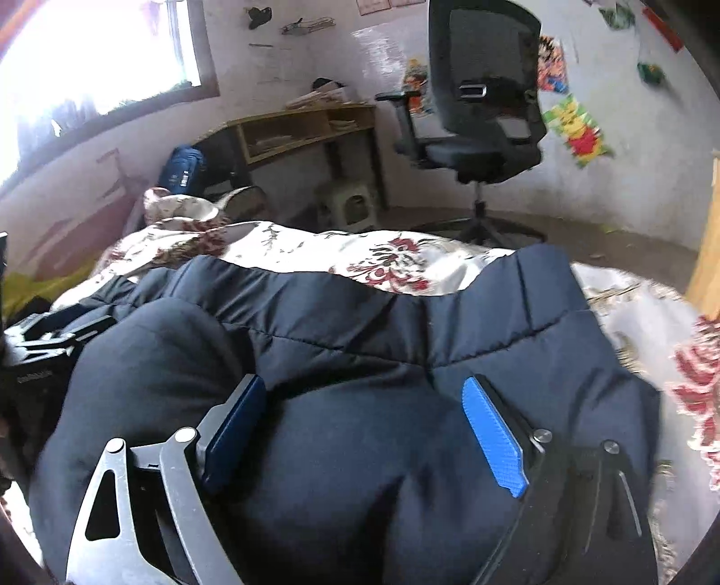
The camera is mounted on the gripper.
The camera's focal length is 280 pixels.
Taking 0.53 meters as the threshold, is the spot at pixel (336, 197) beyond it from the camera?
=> Yes.
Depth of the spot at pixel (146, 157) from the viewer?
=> 0.650 meters, roughly.
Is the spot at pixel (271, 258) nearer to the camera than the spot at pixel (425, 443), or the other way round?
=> The spot at pixel (425, 443) is in front.
